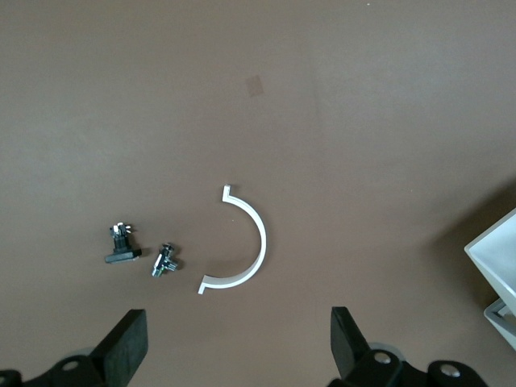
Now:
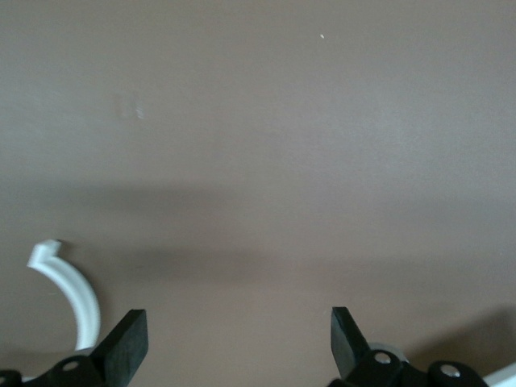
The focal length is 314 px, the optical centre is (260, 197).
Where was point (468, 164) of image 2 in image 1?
[491, 62]
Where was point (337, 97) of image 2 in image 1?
[388, 42]
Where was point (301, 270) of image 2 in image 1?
[390, 166]
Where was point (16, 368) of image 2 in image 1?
[221, 274]
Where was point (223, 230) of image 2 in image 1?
[332, 152]
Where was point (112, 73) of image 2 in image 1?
[240, 68]
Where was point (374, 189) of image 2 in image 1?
[427, 97]
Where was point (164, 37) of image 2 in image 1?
[267, 35]
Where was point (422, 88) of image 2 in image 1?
[445, 18]
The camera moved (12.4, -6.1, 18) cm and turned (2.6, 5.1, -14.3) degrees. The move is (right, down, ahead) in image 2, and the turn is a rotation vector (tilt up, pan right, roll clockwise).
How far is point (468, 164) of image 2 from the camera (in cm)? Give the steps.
In image 1: (491, 62)
Lens distortion: small
Corrected for the turn = (491, 62) rotated by (-2.6, -5.1, 14.3) degrees = (470, 139)
Shift in y = 139 - 164 = -25 px
Pixels from centre = 139 - 197 = -58 px
Depth = (focal length * move down - pixels from centre * move ahead) / shift = (314 * (-6.1) - (-58) * 18) / (-25) = (-1915.4 - (-1044)) / (-25) = -871.4 / (-25) = 34.9 cm
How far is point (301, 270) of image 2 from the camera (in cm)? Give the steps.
In image 1: (390, 166)
Lens distortion: small
Corrected for the turn = (390, 166) rotated by (-2.6, -5.1, 14.3) degrees = (360, 209)
Shift in y = 209 - 270 = -61 px
Pixels from centre = 209 - 197 = 12 px
Depth = (focal length * move down - pixels from centre * move ahead) / shift = (314 * (-6.1) - 12 * 18) / (-61) = (-1915.4 - 216) / (-61) = -2131.4 / (-61) = 34.9 cm
